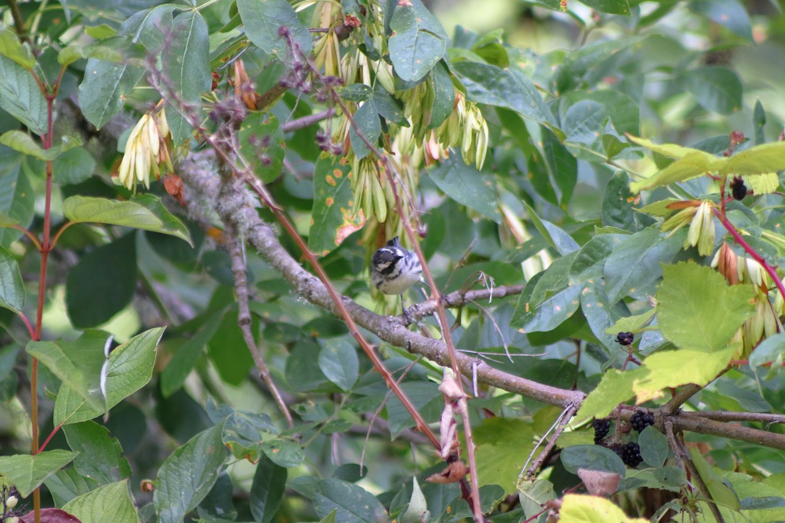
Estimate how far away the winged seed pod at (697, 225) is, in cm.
607.1
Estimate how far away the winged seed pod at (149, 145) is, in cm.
621.9
